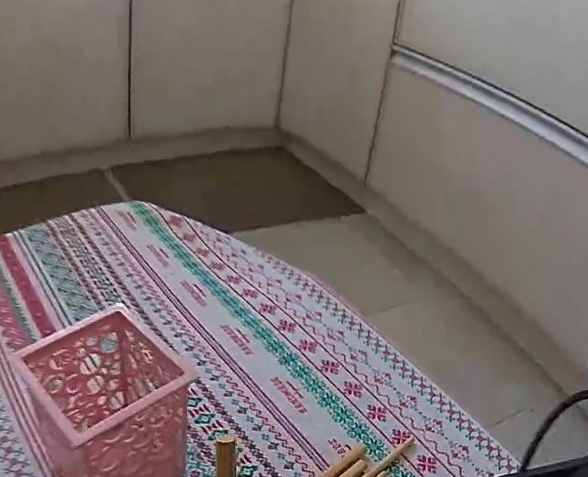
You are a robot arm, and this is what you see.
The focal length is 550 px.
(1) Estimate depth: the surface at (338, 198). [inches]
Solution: 51.5
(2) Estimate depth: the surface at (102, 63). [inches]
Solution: 44.6
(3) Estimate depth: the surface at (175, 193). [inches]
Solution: 48.2
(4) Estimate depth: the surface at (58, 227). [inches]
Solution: 21.3
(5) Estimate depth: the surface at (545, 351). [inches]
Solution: 34.0
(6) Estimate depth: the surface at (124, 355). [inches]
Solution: 12.1
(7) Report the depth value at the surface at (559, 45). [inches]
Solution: 28.9
